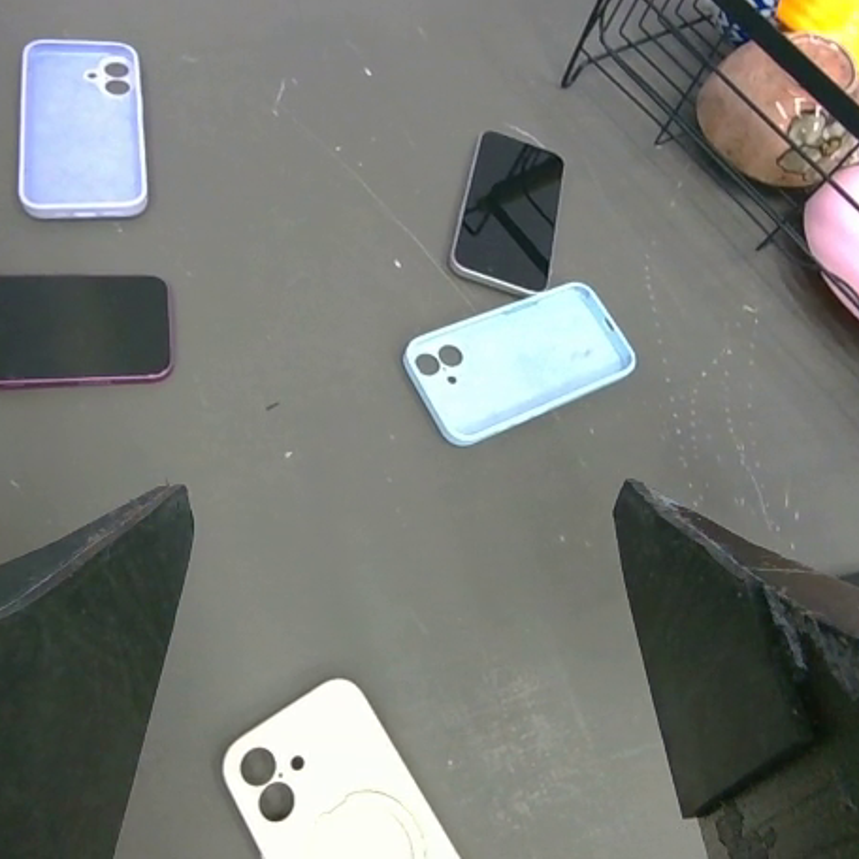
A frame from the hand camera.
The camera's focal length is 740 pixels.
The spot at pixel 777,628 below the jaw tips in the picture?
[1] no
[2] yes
2
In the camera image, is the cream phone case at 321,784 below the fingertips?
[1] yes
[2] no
1
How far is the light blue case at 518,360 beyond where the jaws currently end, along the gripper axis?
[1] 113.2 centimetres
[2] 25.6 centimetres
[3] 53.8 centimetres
2
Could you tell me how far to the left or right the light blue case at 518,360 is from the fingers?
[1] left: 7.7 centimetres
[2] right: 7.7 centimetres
2
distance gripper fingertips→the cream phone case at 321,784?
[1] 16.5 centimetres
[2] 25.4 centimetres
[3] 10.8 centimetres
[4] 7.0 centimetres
2
